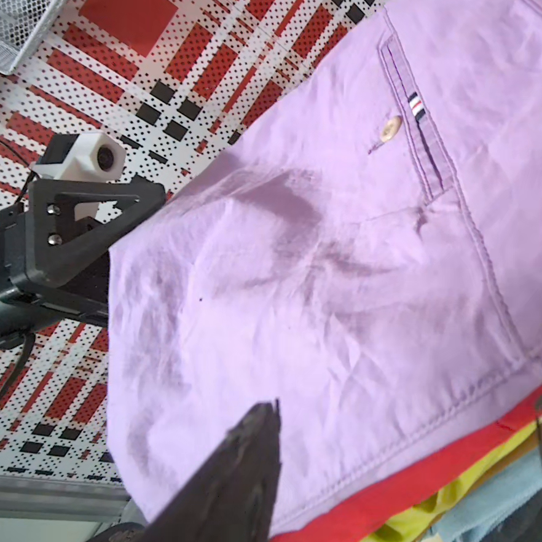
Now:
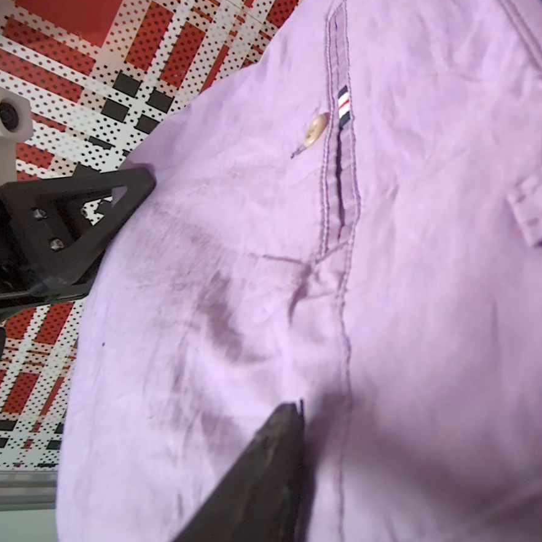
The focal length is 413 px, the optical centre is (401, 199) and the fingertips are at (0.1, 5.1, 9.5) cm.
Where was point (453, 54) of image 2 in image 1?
[513, 57]
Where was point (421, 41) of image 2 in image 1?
[483, 51]
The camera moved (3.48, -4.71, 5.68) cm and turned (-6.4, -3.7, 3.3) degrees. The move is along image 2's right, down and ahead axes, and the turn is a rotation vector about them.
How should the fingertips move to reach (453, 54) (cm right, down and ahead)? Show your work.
Match in image 1: (513, 57)
Lens distortion: small, but non-square pixels can throw off triangulation
Estimated depth ≈ 11.6 cm
Right of the camera ≈ 1.5 cm
Down from the camera ≈ -3.8 cm
Offset = (right, down, depth) - fingertips = (1.5, -3.8, 11.6) - (0.1, 5.1, 9.5) = (1.4, -8.9, 2.1) cm
Between the fingers? no
